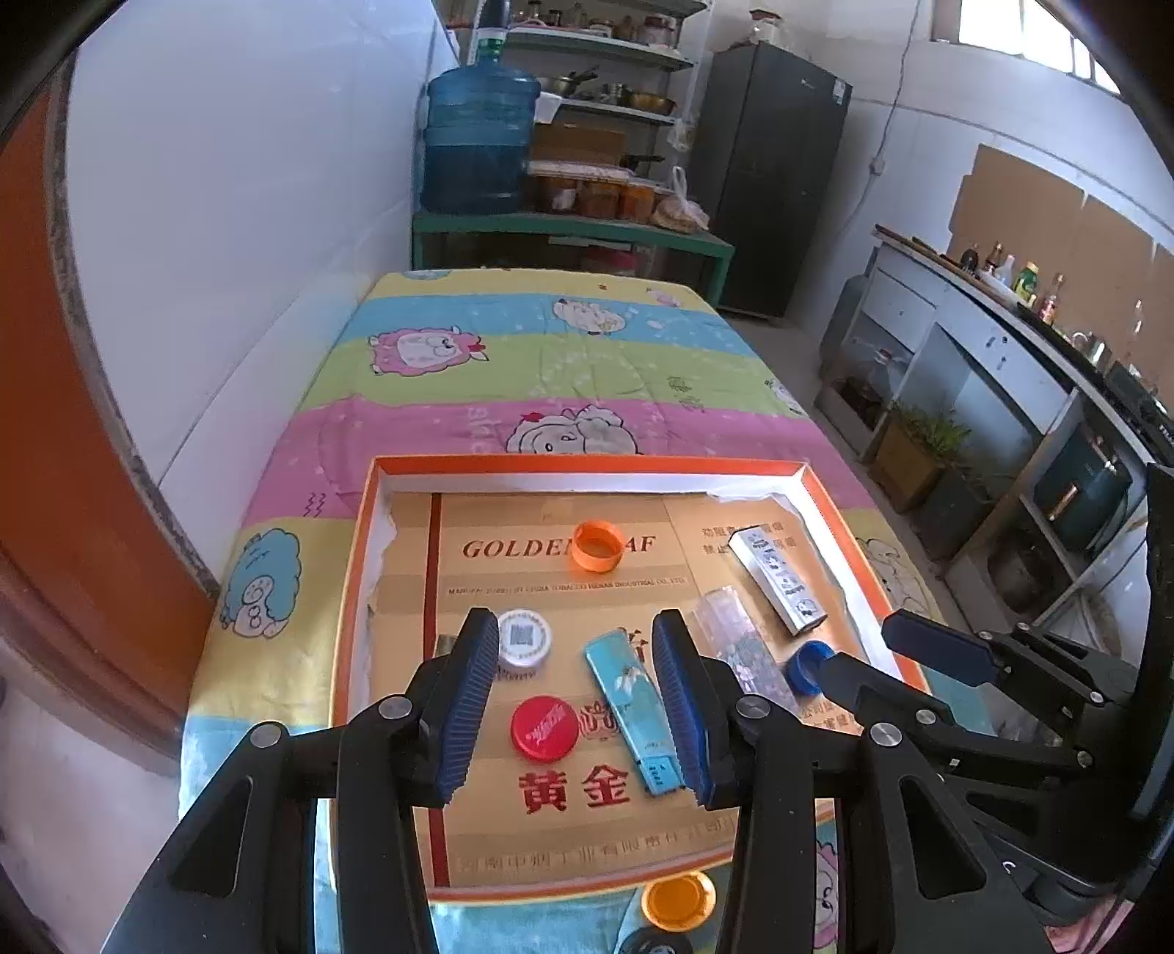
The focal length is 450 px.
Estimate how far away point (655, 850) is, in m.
0.15
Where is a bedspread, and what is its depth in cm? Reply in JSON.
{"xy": [507, 359], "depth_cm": 41.0}
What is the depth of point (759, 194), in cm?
162.4
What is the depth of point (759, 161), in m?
1.50
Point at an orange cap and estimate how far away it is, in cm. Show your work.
Position in the image: (596, 544)
Opposite edges: (571, 541), (622, 551)
Size in the image = √((622 - 571)² + (551 - 541)²) = 52 px
True size ≈ 3.0 cm
Distance = focal length · true size / size in the image = 450 · 3.0 / 52 = 26.0 cm
